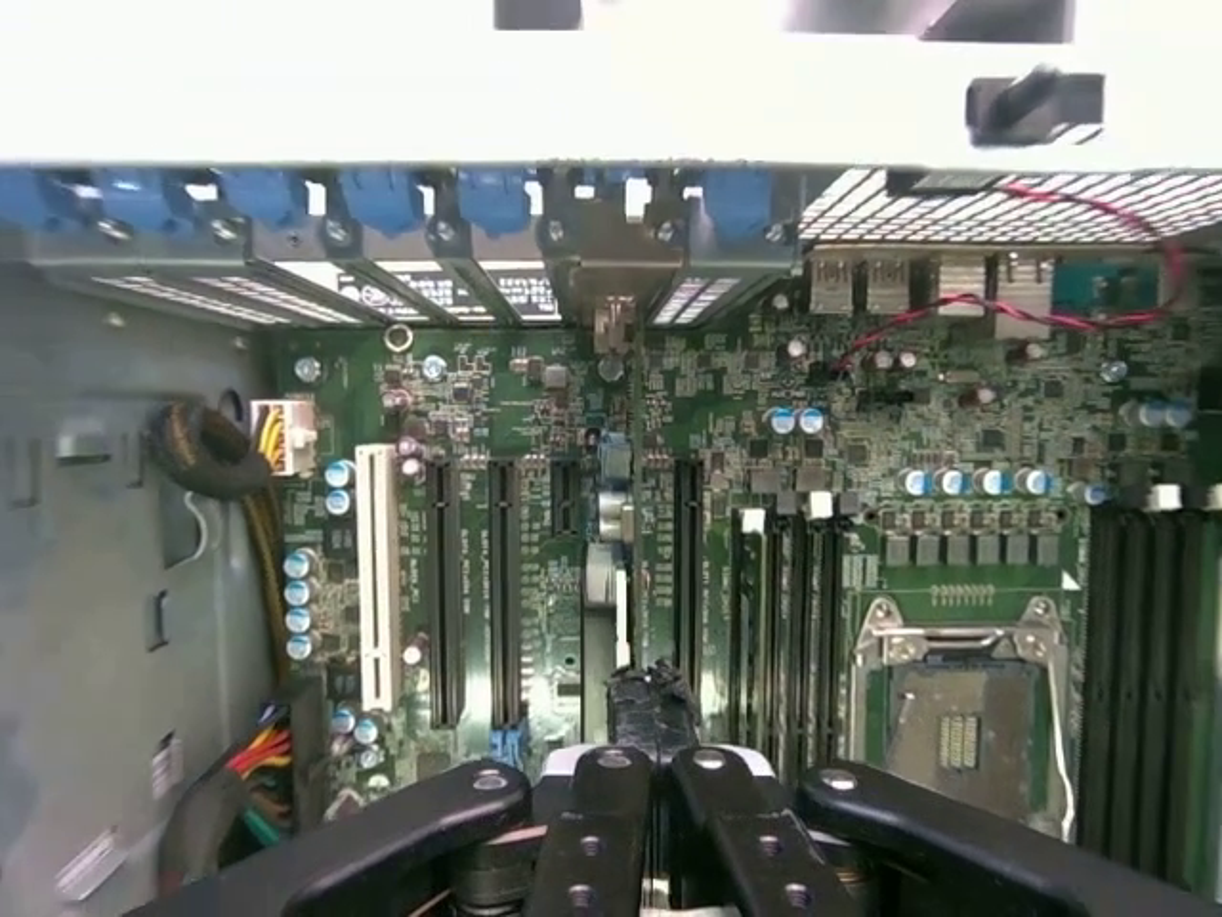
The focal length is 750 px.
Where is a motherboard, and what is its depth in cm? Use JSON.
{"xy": [531, 514], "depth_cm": 25.2}
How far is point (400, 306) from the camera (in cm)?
21.0
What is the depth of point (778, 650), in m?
0.256
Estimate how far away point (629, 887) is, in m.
0.076
